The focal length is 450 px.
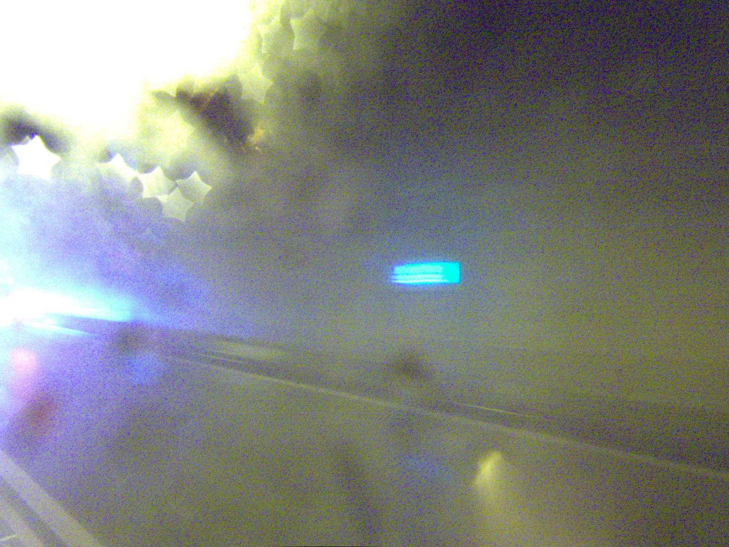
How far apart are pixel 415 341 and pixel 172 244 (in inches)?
300

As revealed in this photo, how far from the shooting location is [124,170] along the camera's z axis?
12241 millimetres

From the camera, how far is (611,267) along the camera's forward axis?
18.0 ft

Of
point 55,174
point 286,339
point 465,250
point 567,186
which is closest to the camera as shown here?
point 567,186

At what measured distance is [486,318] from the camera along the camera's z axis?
6311 millimetres

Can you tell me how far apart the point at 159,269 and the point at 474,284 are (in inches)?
359

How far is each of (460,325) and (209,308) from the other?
20.8 ft

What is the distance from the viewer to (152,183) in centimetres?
1168

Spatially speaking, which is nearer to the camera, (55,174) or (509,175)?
(509,175)

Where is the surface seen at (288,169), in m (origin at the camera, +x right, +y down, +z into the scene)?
(-1.47, -1.93, 8.62)

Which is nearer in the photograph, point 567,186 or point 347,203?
point 567,186

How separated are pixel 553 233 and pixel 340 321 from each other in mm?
3705

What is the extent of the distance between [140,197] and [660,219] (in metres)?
12.0

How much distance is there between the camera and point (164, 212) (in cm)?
1159

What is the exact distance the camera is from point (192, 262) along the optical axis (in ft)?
36.3

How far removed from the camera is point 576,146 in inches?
221

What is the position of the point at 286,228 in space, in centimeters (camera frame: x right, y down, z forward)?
(-152, -86, 879)

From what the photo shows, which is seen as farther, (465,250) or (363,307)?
(363,307)

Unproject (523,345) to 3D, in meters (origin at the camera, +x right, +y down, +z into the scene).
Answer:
(2.00, 0.89, 5.93)

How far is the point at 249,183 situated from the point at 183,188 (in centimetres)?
259

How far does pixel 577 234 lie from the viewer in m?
5.68

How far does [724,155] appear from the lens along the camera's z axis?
4.85 m

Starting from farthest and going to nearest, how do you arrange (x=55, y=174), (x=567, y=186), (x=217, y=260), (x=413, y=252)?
(x=55, y=174) → (x=217, y=260) → (x=413, y=252) → (x=567, y=186)
